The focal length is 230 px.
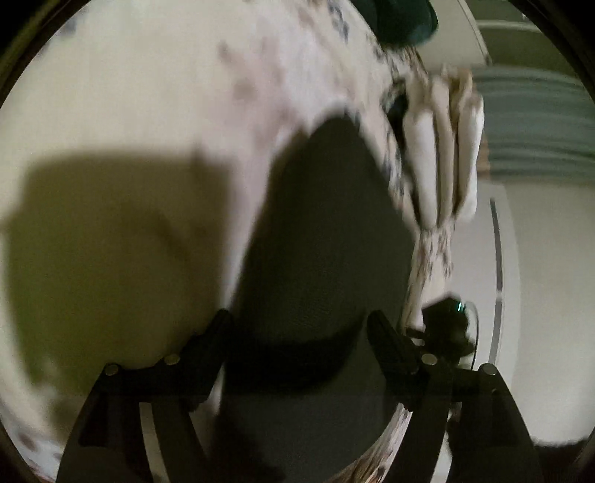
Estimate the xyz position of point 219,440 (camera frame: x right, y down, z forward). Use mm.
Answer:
(-44, 104, 90)

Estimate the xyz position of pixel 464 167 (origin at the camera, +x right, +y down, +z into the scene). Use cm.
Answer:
(25.7, -13.3, 27.0)

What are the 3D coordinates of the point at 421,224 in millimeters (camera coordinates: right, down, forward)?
(254, -57, 424)

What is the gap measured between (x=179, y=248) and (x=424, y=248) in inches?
20.22

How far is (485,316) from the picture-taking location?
2.557ft

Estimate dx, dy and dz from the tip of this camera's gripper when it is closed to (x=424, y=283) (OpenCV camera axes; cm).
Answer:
(29.5, 3.8, 35.1)

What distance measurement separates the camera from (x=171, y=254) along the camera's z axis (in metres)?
0.081

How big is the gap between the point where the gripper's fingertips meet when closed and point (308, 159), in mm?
92

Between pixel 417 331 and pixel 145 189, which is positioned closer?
pixel 145 189

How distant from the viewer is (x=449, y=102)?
23.1 cm

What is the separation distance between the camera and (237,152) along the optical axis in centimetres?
10.3

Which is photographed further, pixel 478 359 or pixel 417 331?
pixel 478 359

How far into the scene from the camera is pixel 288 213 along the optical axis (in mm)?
123

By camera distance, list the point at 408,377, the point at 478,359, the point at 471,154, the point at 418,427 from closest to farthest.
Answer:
1. the point at 418,427
2. the point at 408,377
3. the point at 471,154
4. the point at 478,359

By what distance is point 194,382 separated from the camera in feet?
0.207

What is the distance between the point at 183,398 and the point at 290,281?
78 millimetres

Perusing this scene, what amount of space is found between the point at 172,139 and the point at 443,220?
17.54 inches

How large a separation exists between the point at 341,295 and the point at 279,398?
77mm

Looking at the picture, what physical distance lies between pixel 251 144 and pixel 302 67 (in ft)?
0.322

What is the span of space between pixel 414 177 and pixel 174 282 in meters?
0.386

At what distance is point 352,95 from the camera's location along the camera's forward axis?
0.653 ft

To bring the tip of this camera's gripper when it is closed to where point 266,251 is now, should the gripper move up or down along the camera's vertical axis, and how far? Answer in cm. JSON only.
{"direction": "up", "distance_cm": 3.5}

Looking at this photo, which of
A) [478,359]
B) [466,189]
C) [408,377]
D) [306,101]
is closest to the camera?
[408,377]

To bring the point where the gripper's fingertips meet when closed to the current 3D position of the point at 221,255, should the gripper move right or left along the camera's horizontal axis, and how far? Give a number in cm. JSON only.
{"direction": "left", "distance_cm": 3.5}

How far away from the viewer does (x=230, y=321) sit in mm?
99

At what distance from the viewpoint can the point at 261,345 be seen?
10.8 cm
